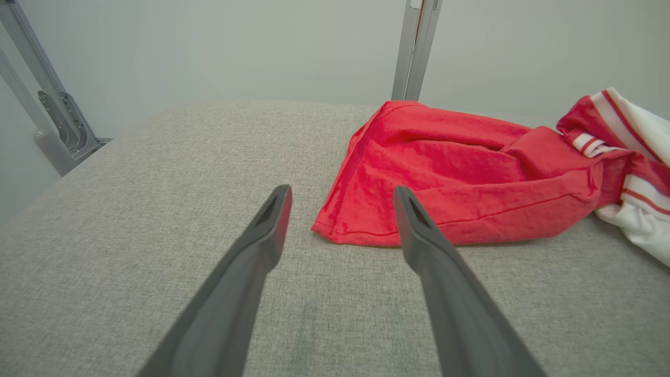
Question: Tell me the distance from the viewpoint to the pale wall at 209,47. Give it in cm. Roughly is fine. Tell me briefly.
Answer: Somewhere near 64 cm.

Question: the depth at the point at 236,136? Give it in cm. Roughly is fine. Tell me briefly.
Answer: Around 29 cm.

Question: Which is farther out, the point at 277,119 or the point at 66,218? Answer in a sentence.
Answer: The point at 277,119 is farther.

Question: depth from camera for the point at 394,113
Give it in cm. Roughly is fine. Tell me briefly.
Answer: Looks like 28 cm.

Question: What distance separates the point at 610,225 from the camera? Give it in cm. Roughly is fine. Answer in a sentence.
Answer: The point at 610,225 sits about 20 cm away.

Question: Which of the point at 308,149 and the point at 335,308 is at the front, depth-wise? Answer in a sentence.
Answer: That's the point at 335,308.

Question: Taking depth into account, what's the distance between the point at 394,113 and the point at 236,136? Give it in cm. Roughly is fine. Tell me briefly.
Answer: Around 18 cm, point to point.

